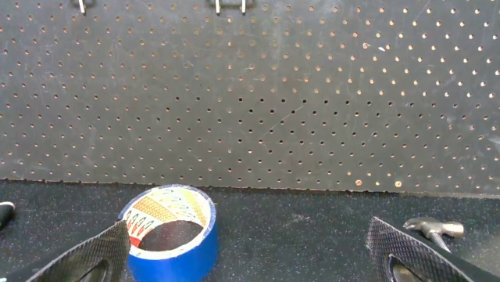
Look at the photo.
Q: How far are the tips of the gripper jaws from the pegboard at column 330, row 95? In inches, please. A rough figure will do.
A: 9 inches
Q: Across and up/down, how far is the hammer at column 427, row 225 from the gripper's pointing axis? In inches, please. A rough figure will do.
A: Right by 7 inches; down by 5 inches
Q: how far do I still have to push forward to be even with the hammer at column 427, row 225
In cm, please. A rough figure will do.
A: 12 centimetres
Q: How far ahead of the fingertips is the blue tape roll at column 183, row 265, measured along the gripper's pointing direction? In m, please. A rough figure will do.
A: 0.06 metres
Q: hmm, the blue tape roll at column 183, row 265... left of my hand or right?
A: Left
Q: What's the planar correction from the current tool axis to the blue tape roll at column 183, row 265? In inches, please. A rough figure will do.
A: Left by 2 inches; down by 4 inches
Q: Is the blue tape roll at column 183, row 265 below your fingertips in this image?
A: Yes
